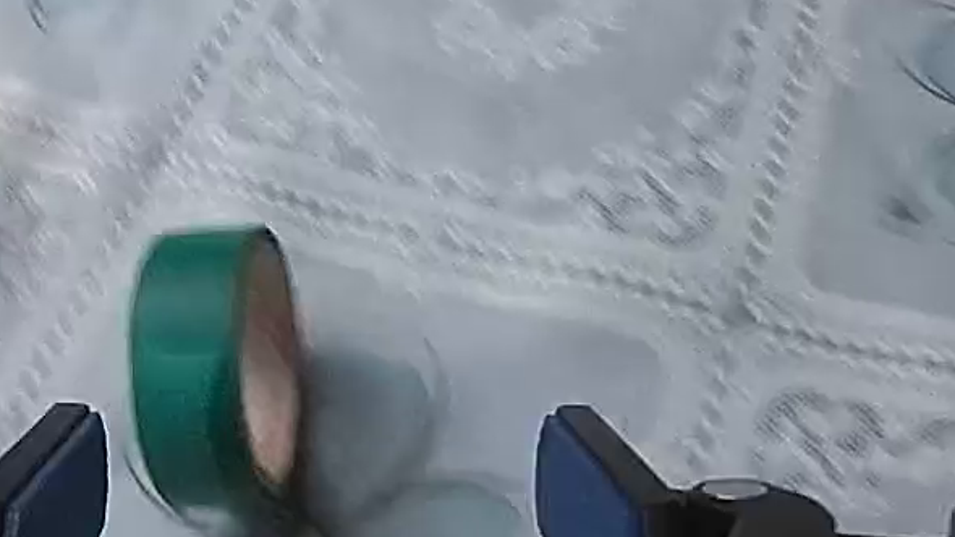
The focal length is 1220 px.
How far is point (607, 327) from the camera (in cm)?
22.6
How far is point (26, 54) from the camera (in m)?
0.291
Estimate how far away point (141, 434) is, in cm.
17.0
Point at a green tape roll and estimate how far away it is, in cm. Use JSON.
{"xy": [214, 319], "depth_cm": 16.7}
